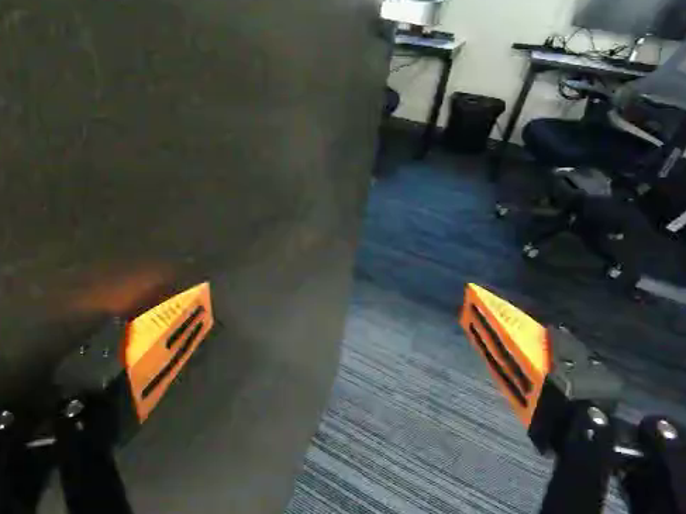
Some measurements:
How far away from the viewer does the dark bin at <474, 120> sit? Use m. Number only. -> 2.536
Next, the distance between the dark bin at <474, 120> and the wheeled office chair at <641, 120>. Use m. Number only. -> 1.173
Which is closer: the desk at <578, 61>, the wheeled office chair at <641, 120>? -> wheeled office chair
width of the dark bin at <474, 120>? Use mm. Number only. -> 333
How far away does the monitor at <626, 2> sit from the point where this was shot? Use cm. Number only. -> 192.6
